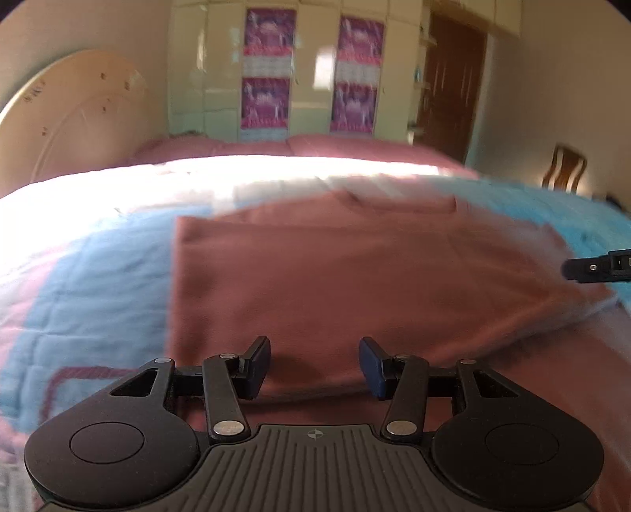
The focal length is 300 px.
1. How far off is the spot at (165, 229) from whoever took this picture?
The spot at (165, 229) sits 24.9 cm from the camera.
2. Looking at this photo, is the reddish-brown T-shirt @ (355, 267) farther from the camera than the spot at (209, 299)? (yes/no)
Yes
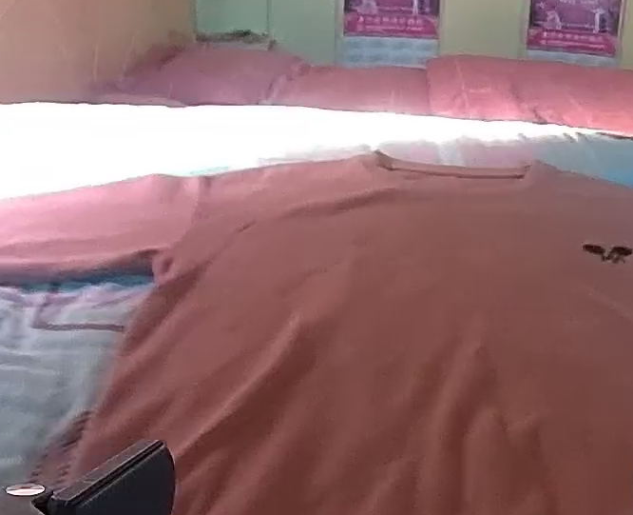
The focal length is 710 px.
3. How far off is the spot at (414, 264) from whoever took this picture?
The spot at (414, 264) sits 60.2 cm from the camera.
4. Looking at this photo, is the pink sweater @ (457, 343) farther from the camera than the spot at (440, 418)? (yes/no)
Yes
